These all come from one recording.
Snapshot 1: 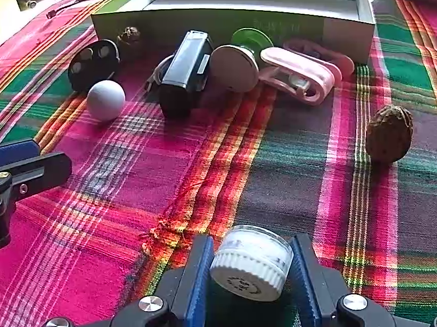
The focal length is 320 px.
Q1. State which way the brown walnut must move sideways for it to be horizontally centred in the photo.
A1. left

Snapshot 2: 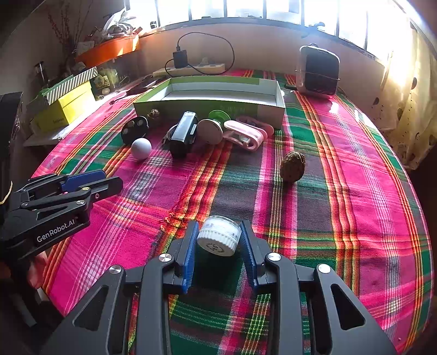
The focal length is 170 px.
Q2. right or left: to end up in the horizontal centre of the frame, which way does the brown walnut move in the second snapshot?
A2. left

